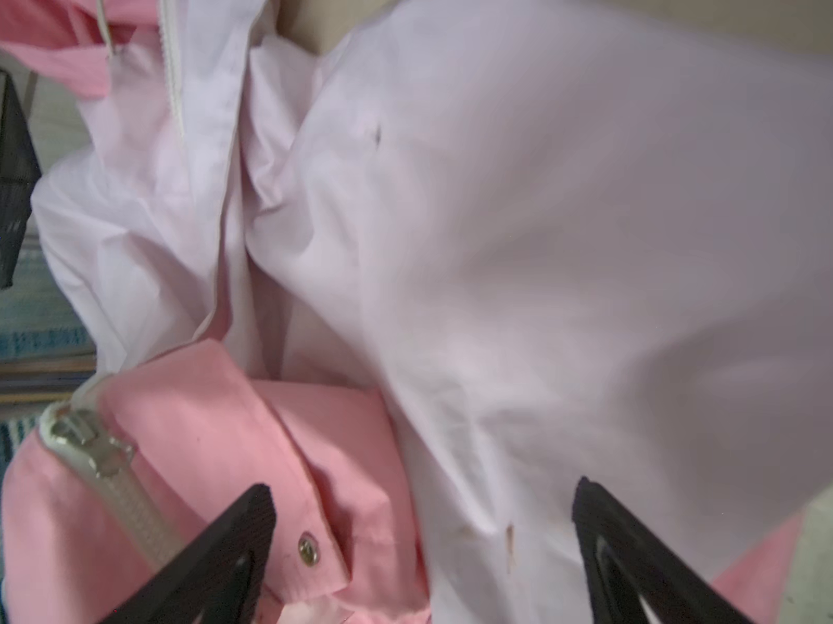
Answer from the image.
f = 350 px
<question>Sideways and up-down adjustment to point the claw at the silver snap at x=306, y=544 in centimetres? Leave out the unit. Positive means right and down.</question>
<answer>[-4.5, +5.3]</answer>
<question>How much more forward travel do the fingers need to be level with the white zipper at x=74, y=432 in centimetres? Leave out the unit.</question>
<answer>3.5</answer>
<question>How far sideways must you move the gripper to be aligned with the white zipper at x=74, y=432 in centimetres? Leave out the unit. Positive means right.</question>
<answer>-12.6</answer>
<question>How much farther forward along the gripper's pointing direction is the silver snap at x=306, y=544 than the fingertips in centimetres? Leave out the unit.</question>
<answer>2.3</answer>
